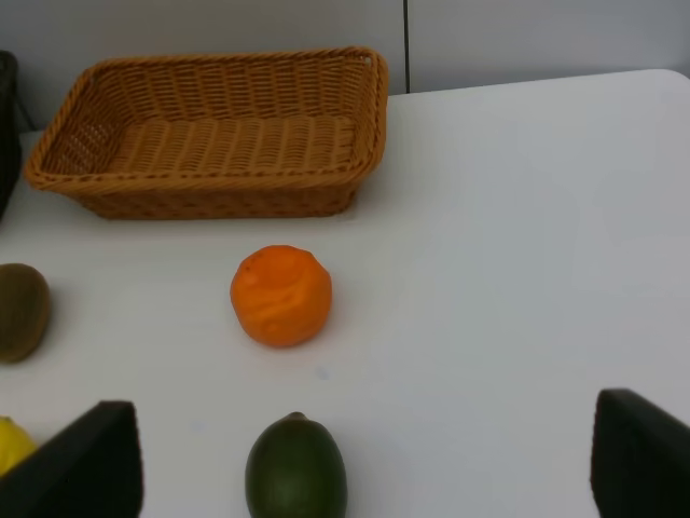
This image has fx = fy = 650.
The estimated length of the tan basket is 292 mm.
The tan basket sits 533 mm from the camera.
